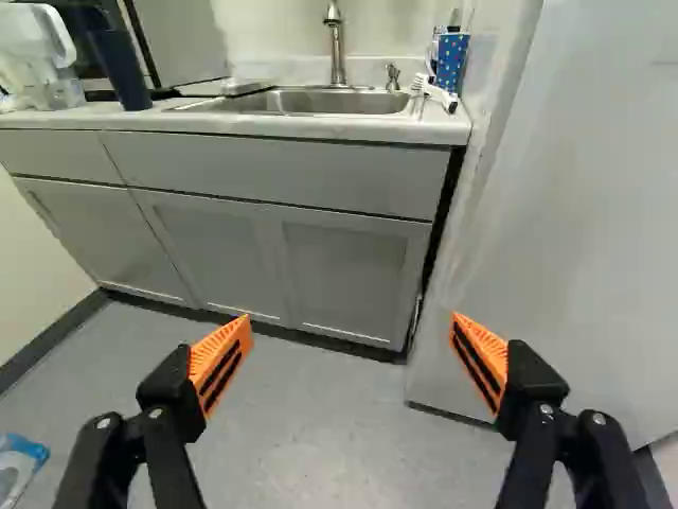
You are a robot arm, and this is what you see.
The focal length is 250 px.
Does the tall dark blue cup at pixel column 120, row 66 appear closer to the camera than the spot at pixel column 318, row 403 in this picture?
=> yes
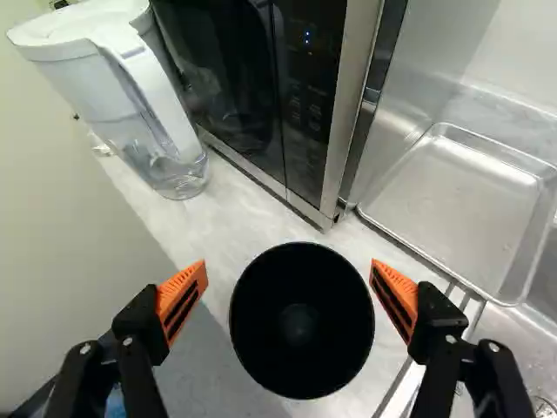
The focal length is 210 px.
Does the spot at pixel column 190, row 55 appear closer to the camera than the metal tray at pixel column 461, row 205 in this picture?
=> yes
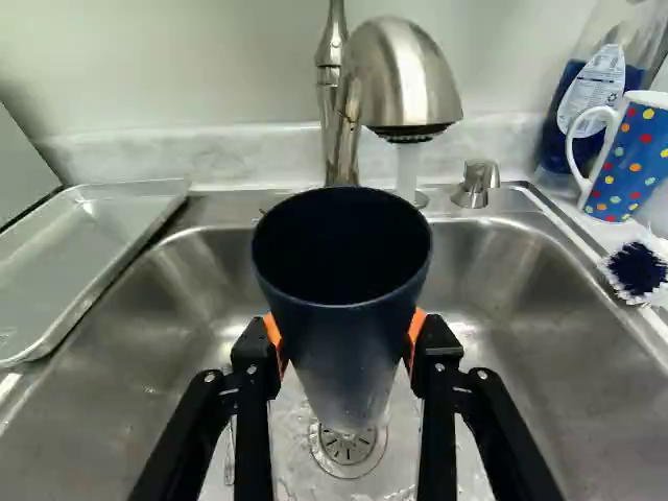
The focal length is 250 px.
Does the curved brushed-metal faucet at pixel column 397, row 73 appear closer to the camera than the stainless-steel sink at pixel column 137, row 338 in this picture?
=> yes
